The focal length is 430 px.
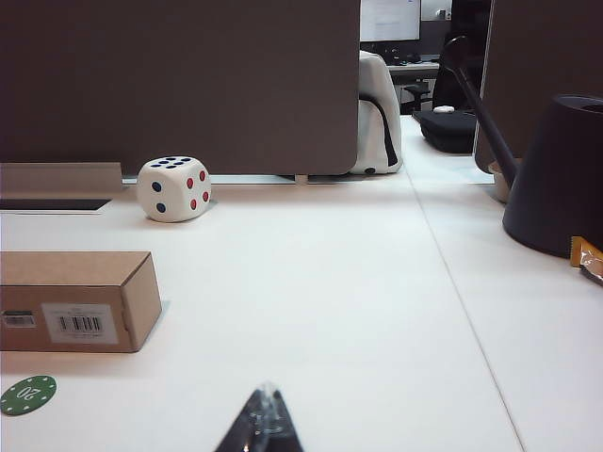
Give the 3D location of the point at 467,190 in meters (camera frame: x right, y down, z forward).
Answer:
(0.271, -0.057, 0.724)

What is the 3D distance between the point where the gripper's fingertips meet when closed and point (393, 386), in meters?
0.257

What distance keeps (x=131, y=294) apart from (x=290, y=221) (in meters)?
0.298

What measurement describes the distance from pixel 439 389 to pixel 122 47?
68.2 centimetres

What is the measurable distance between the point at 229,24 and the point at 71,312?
50.0 centimetres

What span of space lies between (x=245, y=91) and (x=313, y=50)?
0.130 m

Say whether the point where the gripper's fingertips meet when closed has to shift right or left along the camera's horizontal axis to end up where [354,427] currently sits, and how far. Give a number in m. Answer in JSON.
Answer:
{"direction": "right", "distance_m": 0.042}

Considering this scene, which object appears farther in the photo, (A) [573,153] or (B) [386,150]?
(B) [386,150]

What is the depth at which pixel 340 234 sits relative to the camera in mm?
577

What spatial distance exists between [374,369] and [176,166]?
1.385 ft

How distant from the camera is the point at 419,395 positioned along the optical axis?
31.8 cm

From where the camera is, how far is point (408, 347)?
0.366 m

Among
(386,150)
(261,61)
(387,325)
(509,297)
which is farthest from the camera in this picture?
(386,150)

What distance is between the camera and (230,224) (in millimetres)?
623

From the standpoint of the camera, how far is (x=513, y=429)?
0.287 m

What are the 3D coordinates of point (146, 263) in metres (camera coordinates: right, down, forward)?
(-0.146, 0.035, 0.391)

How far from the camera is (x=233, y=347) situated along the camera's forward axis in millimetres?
373

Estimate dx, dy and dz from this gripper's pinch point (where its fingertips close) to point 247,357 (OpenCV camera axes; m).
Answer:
(-0.041, 0.075, 0.265)

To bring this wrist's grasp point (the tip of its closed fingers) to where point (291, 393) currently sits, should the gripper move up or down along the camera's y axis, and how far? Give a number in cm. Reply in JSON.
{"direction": "down", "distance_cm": 9.0}

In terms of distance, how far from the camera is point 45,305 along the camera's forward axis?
358mm

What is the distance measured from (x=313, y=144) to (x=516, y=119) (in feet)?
1.085

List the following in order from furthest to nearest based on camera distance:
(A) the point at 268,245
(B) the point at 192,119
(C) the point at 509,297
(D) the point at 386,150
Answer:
(D) the point at 386,150 → (B) the point at 192,119 → (A) the point at 268,245 → (C) the point at 509,297

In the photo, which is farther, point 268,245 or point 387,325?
point 268,245

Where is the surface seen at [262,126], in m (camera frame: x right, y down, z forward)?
(-0.077, -0.169, 0.739)

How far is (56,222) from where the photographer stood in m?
0.648

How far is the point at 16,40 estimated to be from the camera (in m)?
0.702

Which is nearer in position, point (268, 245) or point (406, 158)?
point (268, 245)
